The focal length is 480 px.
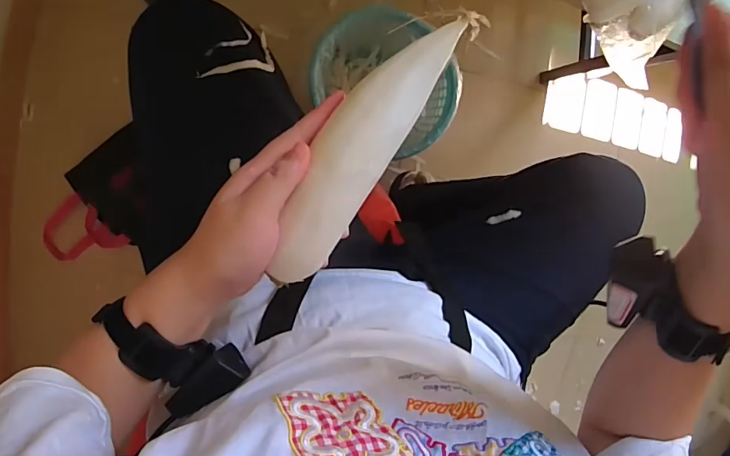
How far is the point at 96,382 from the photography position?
0.281m

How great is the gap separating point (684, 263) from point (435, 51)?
0.691ft

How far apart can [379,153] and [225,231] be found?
0.352 ft

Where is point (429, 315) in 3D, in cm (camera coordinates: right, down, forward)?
(5.5, 7.2, 39.1)

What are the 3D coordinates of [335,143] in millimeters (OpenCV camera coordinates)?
(-18, -52, 292)

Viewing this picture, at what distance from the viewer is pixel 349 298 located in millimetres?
386

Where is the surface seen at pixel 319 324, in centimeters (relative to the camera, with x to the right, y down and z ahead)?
(-3.4, 7.5, 36.8)

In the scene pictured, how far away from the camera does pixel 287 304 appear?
0.381 m

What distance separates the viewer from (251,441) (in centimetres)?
22.0

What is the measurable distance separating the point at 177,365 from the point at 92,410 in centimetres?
7.9

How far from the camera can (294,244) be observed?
30.5 centimetres

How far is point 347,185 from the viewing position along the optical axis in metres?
0.299

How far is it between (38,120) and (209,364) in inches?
39.22

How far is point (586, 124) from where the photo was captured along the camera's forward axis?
3.730ft

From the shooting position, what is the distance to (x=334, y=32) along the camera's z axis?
75.9 cm

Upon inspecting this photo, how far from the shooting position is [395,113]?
0.970 feet

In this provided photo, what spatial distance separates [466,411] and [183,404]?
0.678ft
